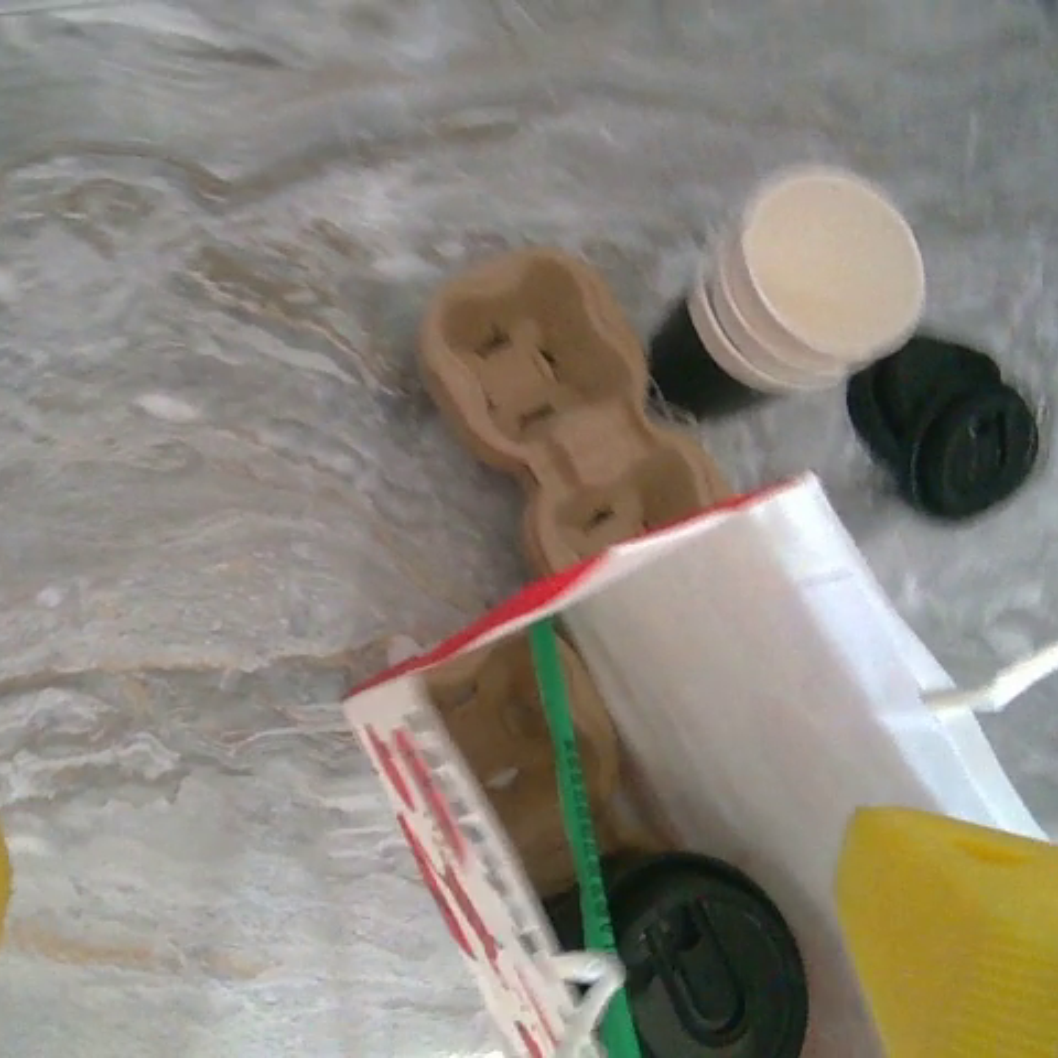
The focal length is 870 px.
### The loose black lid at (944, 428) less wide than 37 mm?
no

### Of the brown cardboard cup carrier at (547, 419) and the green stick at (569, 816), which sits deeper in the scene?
The brown cardboard cup carrier, I'd say.

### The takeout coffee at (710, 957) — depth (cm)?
Roughly 30.5 cm from the viewpoint.

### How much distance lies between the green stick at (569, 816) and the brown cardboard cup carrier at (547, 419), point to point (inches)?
Just about 7.8 in.

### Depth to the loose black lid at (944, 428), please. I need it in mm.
478 mm or so.

